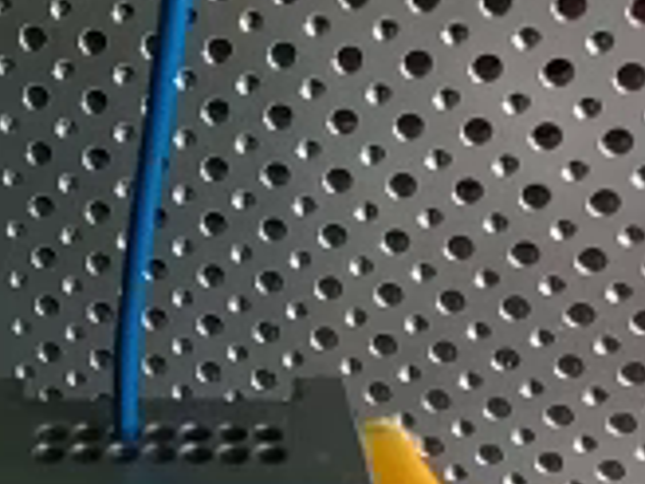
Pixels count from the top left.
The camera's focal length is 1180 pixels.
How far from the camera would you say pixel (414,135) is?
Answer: The depth is 38.0 cm.
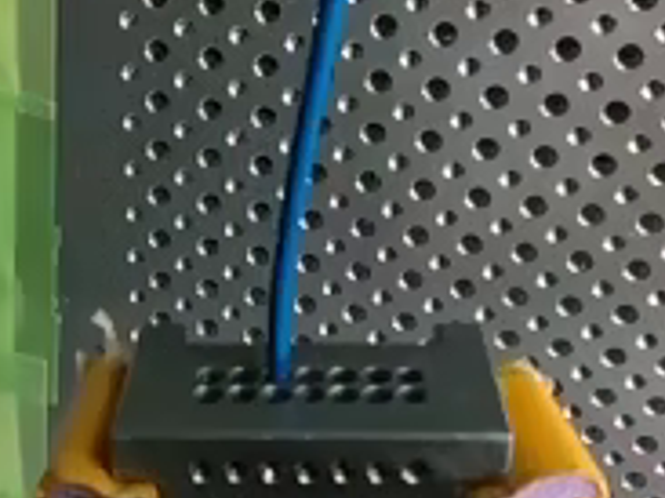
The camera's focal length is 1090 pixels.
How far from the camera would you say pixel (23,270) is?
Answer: The depth is 45.2 cm.
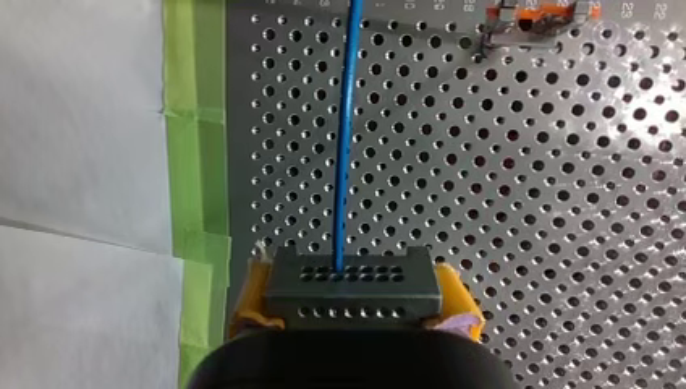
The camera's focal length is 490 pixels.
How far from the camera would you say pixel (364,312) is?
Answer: The depth is 10.9 cm.
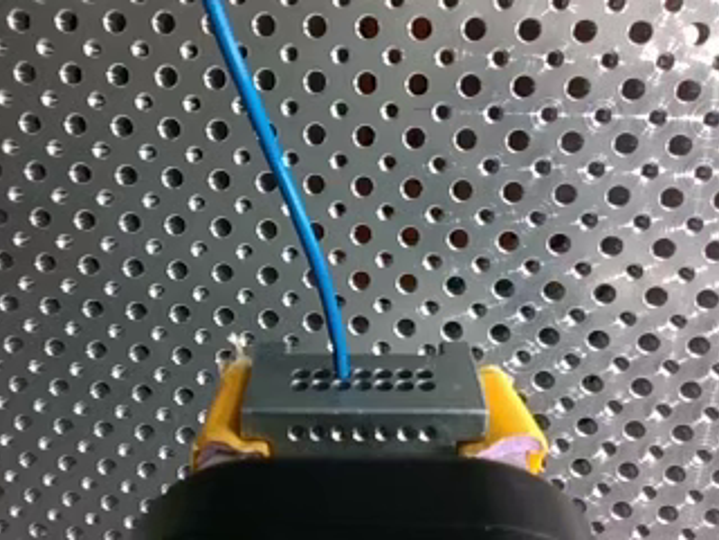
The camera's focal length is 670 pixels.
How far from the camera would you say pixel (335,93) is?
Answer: The depth is 27.0 cm.
